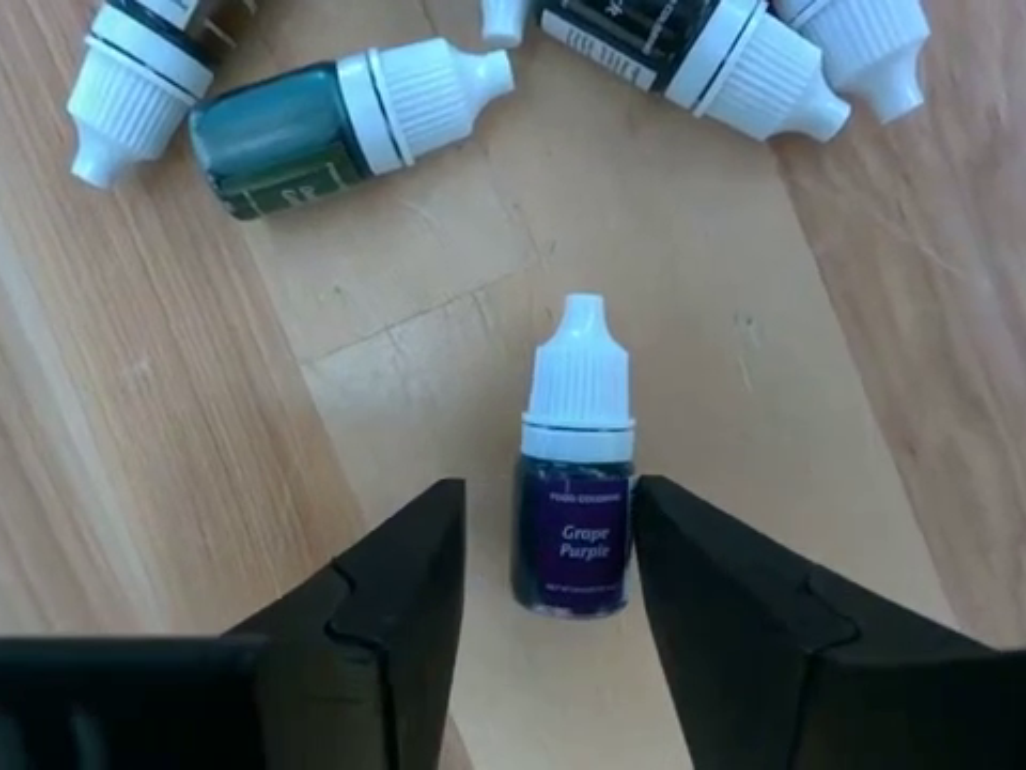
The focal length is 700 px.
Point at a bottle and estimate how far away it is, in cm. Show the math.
Pixel: (576, 467)
Edge pixels: (568, 617), (583, 296)
Size in pixels = sqrt((583 - 568)**2 + (617 - 296)**2) = 321 px
Actual size ~ 4.8 cm
Depth = focal length * actual size / size in pixels = 700 * 4.8 / 321 = 10.5 cm
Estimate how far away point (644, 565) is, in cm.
9.9
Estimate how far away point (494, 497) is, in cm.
12.0
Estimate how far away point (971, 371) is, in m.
0.115
